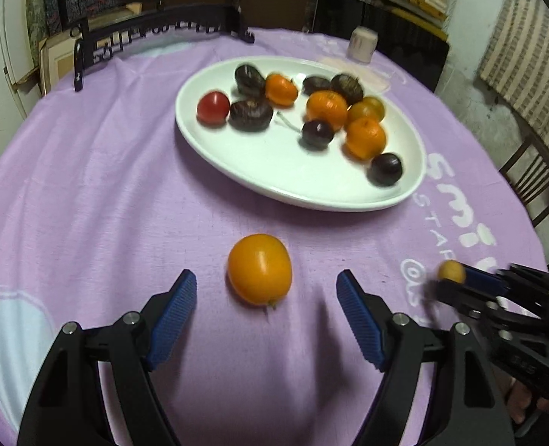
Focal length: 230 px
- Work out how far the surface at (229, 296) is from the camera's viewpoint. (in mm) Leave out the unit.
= 132
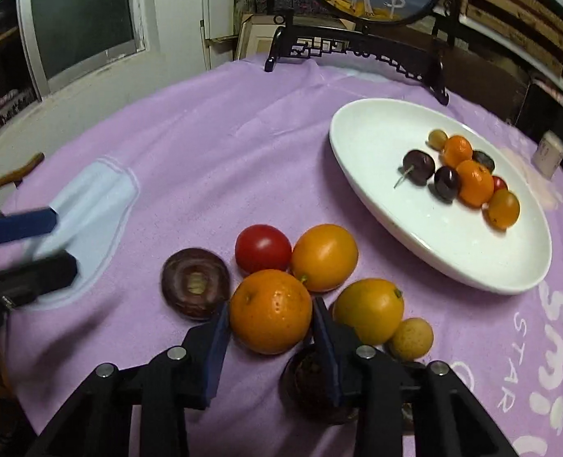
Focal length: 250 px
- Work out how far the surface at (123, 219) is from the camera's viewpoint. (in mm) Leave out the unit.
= 167
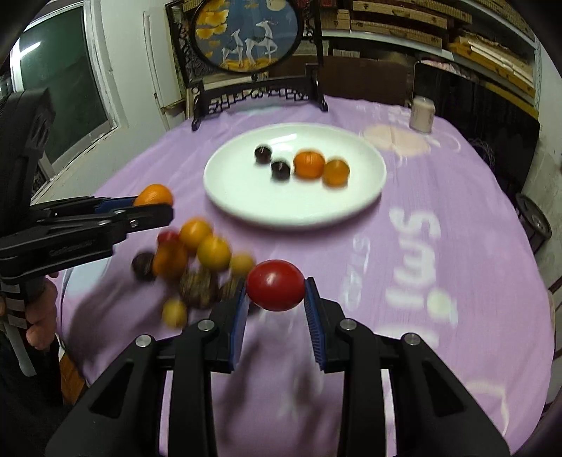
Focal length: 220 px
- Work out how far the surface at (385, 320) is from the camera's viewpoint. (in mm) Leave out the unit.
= 161
